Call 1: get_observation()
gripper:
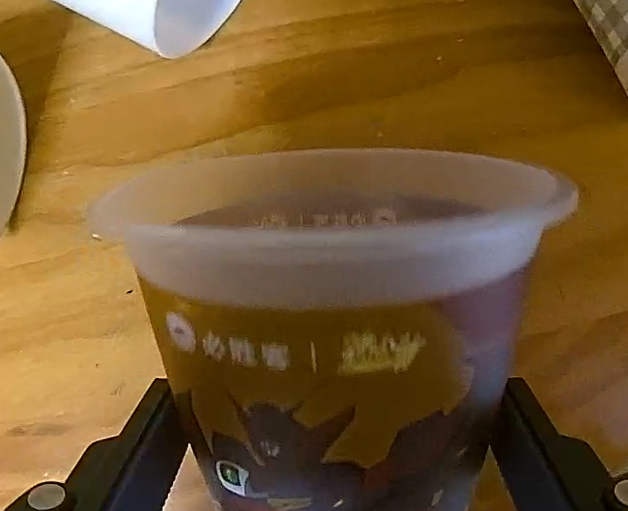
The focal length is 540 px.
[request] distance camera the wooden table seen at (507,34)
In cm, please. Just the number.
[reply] 17.0
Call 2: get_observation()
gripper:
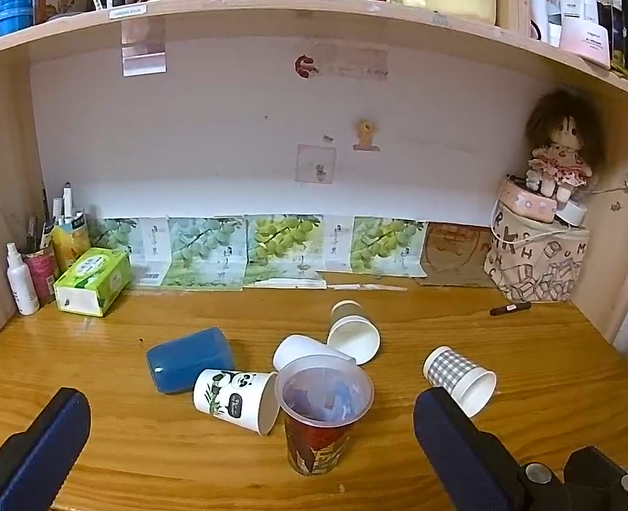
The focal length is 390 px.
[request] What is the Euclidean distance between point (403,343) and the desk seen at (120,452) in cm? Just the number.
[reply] 42.1
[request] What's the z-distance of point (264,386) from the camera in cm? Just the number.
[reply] 38.0
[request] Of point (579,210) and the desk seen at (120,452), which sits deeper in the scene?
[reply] point (579,210)
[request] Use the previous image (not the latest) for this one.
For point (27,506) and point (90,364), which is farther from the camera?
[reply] point (90,364)
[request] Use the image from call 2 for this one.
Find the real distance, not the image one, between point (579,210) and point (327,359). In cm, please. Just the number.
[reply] 63.4
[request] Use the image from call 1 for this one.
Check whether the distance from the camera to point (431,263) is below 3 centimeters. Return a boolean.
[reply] false
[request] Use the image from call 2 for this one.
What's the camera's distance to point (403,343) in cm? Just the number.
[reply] 57.4
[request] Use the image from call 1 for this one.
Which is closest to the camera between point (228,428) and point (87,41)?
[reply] point (228,428)
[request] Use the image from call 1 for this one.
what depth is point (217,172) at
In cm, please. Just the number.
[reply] 15.8
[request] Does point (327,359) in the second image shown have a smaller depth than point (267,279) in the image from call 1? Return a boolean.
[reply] false
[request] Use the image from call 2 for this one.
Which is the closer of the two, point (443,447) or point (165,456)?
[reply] point (443,447)
